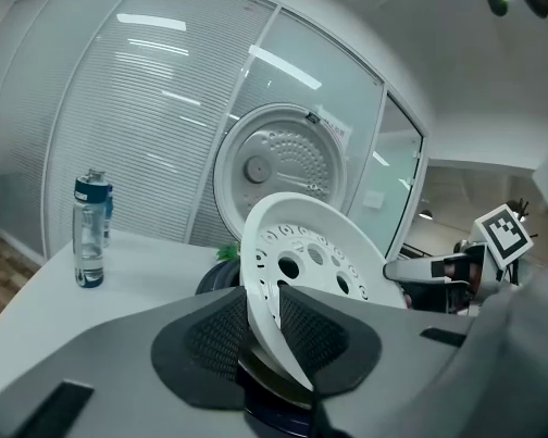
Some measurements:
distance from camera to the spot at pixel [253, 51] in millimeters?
approx. 708 mm
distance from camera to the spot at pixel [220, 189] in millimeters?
approx. 248 mm
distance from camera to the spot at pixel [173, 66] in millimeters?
approx. 596 mm
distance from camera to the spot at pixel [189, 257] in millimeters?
approx. 565 mm
